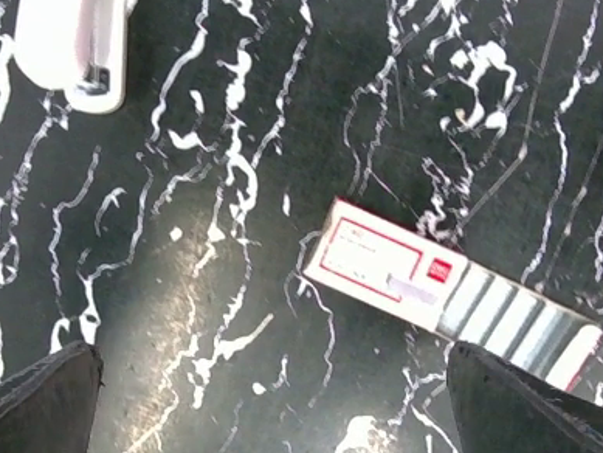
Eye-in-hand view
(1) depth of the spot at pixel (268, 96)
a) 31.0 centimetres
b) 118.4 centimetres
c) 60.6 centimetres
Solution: a)
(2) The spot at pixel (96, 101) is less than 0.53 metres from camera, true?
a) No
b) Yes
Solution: b)
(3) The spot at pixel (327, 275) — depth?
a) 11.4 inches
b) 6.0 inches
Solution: a)
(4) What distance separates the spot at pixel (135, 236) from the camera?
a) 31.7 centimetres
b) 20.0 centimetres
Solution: a)
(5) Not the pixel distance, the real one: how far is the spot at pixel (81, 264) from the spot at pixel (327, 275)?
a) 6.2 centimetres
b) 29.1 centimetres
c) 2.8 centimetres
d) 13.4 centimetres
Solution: d)
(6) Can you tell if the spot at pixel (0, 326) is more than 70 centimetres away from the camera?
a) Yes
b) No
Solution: b)
